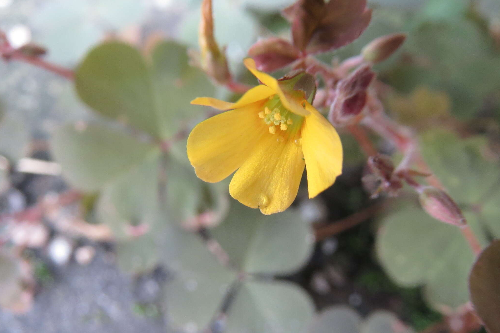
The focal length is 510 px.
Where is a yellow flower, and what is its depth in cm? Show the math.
Position in the image: (267, 143)
Opposite edges: (186, 145), (340, 142)
Size in pixels = √((340 − 186)² + (145 − 142)²) = 154 px
Real size ≈ 1.1 cm
Distance from the camera = focal length × real size / size in pixels = 510 × 1.1 / 154 = 3.6 cm
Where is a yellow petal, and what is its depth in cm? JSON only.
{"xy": [321, 152], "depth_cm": 3.3}
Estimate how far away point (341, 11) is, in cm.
3.9
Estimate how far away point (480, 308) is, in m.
0.040
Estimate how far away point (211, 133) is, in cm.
3.5
